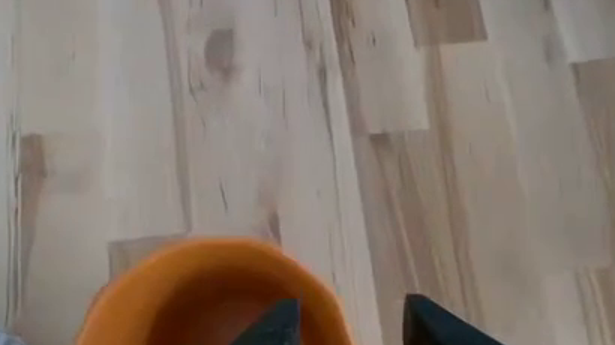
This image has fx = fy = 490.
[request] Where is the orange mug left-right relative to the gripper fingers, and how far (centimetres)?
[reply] 6.8 to the left
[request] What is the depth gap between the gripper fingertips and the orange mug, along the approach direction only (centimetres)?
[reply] 8.7
